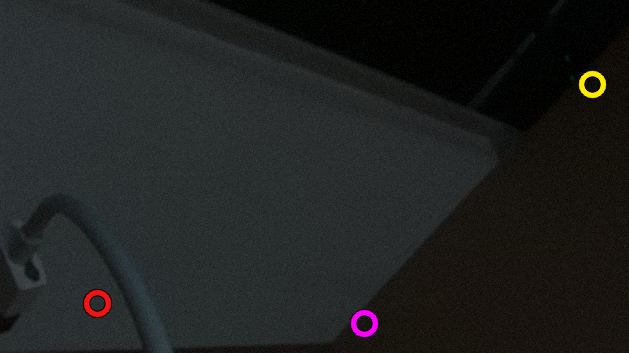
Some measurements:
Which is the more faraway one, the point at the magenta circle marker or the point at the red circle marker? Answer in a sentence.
That's the point at the magenta circle marker.
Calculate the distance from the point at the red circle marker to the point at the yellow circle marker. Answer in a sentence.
It's about 61.5 centimeters.
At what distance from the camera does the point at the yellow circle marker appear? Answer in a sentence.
It's 88.7 centimeters away.
